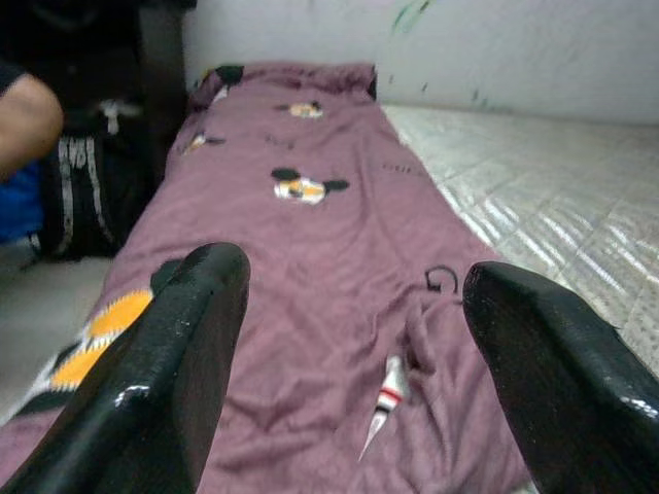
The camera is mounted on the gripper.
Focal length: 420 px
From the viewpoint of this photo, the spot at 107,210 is 1.10m away.
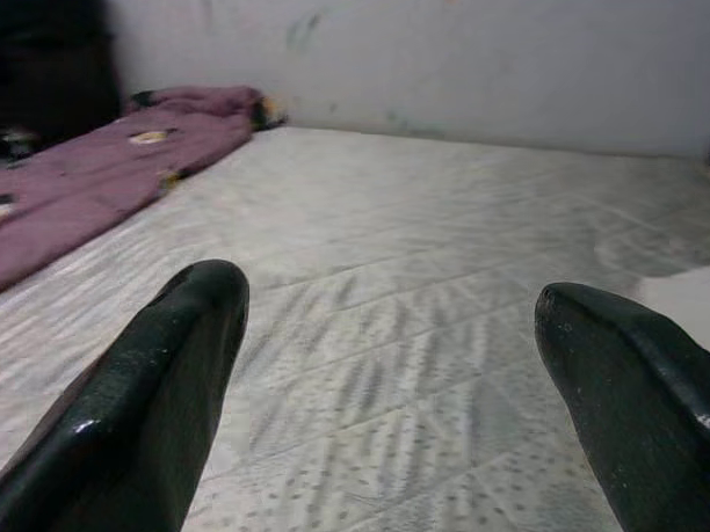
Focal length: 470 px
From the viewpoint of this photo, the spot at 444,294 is 0.72m away.
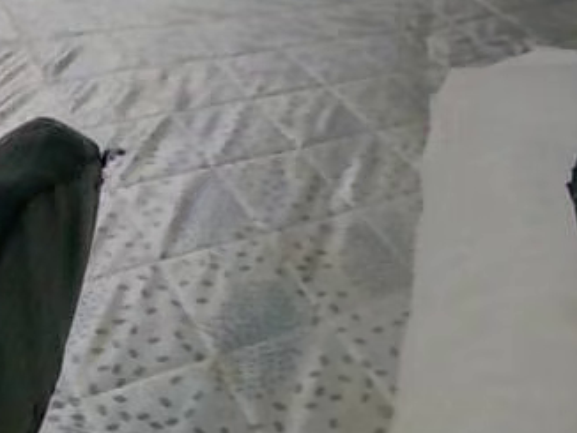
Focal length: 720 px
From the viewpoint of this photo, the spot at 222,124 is 0.76m away.
